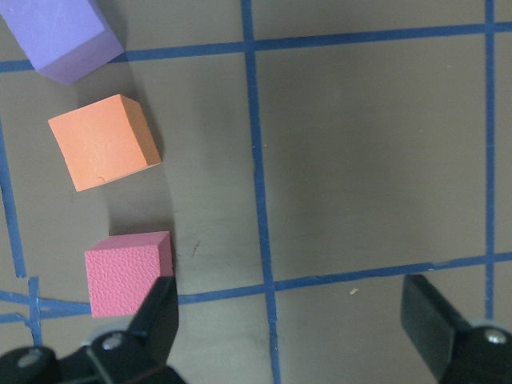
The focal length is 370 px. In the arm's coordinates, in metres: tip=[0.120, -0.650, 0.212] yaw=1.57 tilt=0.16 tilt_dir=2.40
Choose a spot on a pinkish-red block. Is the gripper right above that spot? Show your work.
Pinkish-red block: at (125, 263)
Going straight down, the gripper lands at: (256, 210)
Error right in the picture ≈ -0.113 m
Error up in the picture ≈ -0.034 m
Picture right, in the arm's axes = (cos(yaw), sin(yaw)) = (cos(1.57), sin(1.57)) = (0.001, 1.000)
Picture up, in the arm's axes = (-sin(yaw), cos(yaw)) = (-1.000, 0.001)
Move = error right × picture right + error up × picture up = -0.113 × (0.001, 1.000) + (-0.034) × (-1.000, 0.001) = (0.034, -0.113) m
Target = tip + move = (0.120, -0.650) + (0.034, -0.113) = (0.154, -0.763) m
Length of the move = √(0.034² + (-0.113)²) = 0.118 m
Lined up (within 0.02 m)? 0.118 ≥ 0.02, so no
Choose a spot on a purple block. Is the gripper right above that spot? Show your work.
Purple block: at (66, 39)
Going straight down, the gripper lands at: (256, 210)
Error right in the picture ≈ -0.147 m
Error up in the picture ≈ 0.144 m
Picture right, in the arm's axes = (cos(yaw), sin(yaw)) = (cos(1.57), sin(1.57)) = (0.001, 1.000)
Picture up, in the arm's axes = (-sin(yaw), cos(yaw)) = (-1.000, 0.001)
Move = error right × picture right + error up × picture up = -0.147 × (0.001, 1.000) + 0.144 × (-1.000, 0.001) = (-0.144, -0.147) m
Target = tip + move = (0.120, -0.650) + (-0.144, -0.147) = (-0.024, -0.797) m
Length of the move = √((-0.144)² + (-0.147)²) = 0.206 m
Lined up (within 0.02 m)? 0.206 ≥ 0.02, so no
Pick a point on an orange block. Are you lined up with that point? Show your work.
Orange block: at (104, 138)
Going straight down, the gripper lands at: (256, 210)
Error right in the picture ≈ -0.123 m
Error up in the picture ≈ 0.069 m
Picture right, in the arm's axes = (cos(yaw), sin(yaw)) = (cos(1.57), sin(1.57)) = (0.001, 1.000)
Picture up, in the arm's axes = (-sin(yaw), cos(yaw)) = (-1.000, 0.001)
Move = error right × picture right + error up × picture up = -0.123 × (0.001, 1.000) + 0.069 × (-1.000, 0.001) = (-0.069, -0.123) m
Target = tip + move = (0.120, -0.650) + (-0.069, -0.123) = (0.051, -0.773) m
Length of the move = √((-0.069)² + (-0.123)²) = 0.141 m
Lined up (within 0.02 m)? 0.141 ≥ 0.02, so no
